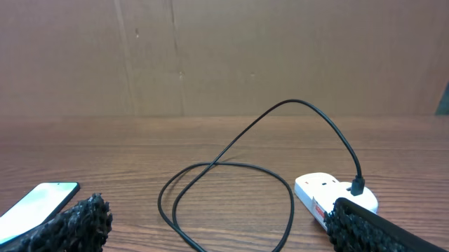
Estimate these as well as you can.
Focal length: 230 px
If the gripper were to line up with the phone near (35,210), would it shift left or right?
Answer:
Left.
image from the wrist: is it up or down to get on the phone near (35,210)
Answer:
Down.
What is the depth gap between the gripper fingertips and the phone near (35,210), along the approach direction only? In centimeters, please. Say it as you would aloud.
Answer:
Eighteen centimetres.
